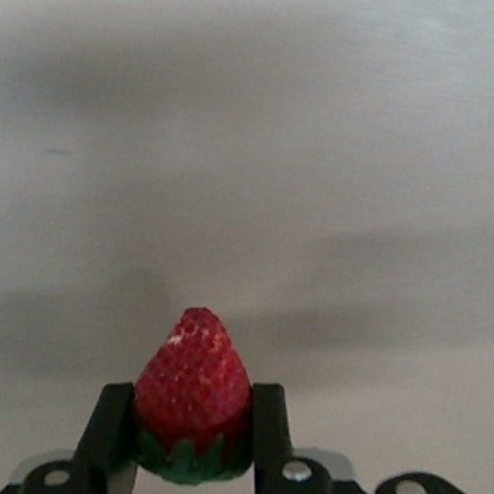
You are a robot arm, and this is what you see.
The breadth of the strawberry is about 2.6 cm.
The distance from the camera to the strawberry comes out to 14.2 cm.
The overall length of the strawberry works out to 3.8 cm.
